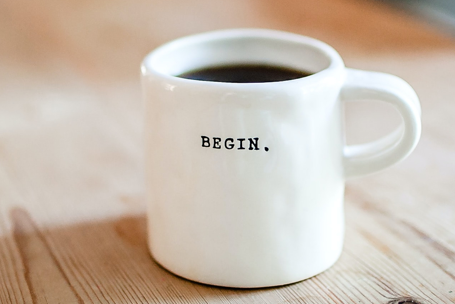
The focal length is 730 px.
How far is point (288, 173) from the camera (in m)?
0.357
